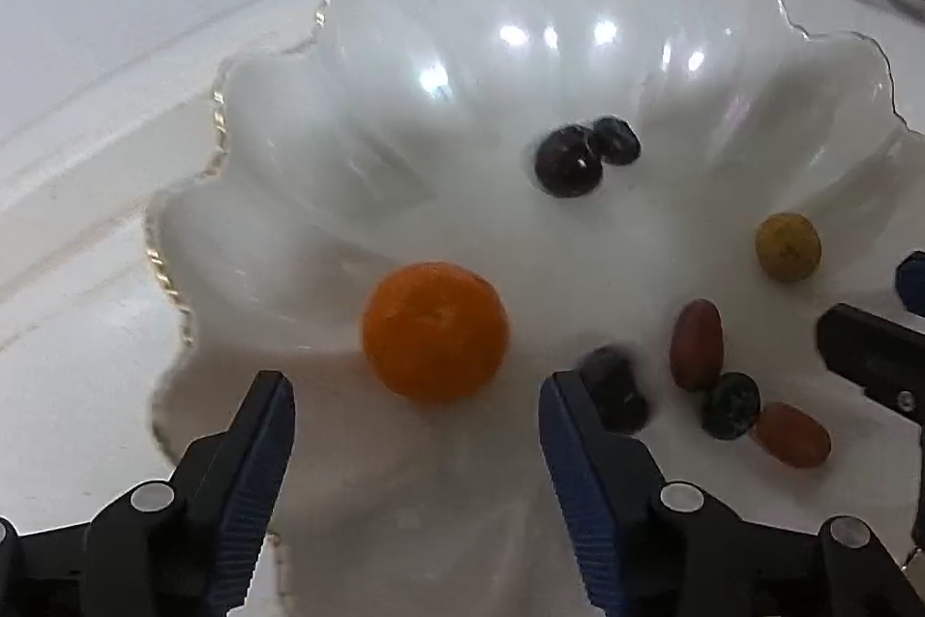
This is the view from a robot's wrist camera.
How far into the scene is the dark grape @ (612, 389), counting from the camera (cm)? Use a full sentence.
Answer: From where the picture was taken, the dark grape @ (612, 389) is about 16.4 cm away.
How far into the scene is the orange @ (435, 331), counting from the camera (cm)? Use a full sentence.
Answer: From where the picture was taken, the orange @ (435, 331) is about 16.7 cm away.
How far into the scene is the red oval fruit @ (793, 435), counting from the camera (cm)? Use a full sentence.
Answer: From where the picture was taken, the red oval fruit @ (793, 435) is about 15.4 cm away.
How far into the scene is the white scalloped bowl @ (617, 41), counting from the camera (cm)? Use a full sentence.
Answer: From where the picture was taken, the white scalloped bowl @ (617, 41) is about 23.7 cm away.
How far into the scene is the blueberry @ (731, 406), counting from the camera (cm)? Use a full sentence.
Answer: From where the picture was taken, the blueberry @ (731, 406) is about 16.1 cm away.
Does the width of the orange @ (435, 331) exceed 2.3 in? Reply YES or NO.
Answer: NO
